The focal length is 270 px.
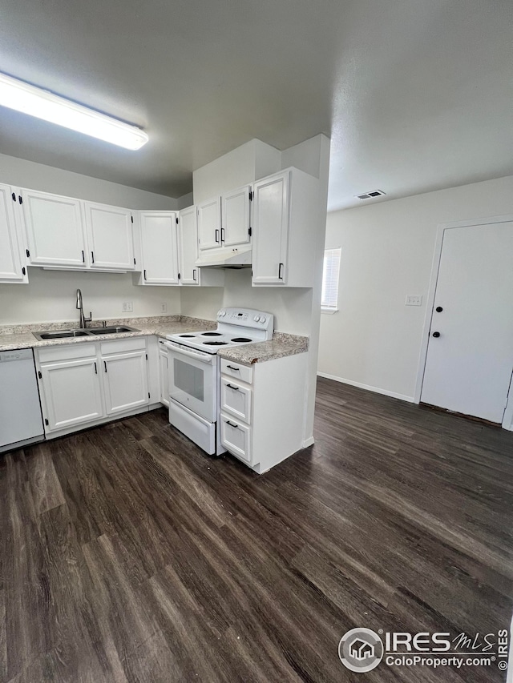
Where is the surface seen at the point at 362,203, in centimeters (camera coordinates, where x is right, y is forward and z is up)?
(146, 375, 189)

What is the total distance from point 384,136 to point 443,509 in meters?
2.76

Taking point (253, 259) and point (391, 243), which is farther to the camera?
point (391, 243)

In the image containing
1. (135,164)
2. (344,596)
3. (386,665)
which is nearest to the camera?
(386,665)

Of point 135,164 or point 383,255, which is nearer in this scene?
point 135,164

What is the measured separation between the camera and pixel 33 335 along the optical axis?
2.66 metres

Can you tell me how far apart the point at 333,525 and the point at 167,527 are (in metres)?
1.04

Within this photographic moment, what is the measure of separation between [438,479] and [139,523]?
2.24m

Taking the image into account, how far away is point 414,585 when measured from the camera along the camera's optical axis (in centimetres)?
139

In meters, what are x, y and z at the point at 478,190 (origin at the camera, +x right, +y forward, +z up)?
(2.38, 2.94, 1.63)

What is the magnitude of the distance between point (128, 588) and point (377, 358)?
143 inches

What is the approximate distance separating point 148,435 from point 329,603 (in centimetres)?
202

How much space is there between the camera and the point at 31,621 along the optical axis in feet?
3.91

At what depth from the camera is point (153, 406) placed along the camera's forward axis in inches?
128

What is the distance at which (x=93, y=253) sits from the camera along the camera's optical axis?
2.83m

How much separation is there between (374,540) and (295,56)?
8.95ft

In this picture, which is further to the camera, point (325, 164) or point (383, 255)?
point (383, 255)

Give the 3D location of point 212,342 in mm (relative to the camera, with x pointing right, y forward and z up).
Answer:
(-403, 2523, -7)

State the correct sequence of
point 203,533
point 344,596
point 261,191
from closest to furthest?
point 344,596, point 203,533, point 261,191

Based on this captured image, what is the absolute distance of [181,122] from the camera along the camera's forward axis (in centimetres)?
202

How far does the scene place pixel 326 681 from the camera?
1.04 meters

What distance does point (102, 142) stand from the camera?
89.2 inches

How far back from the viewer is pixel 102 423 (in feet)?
9.46
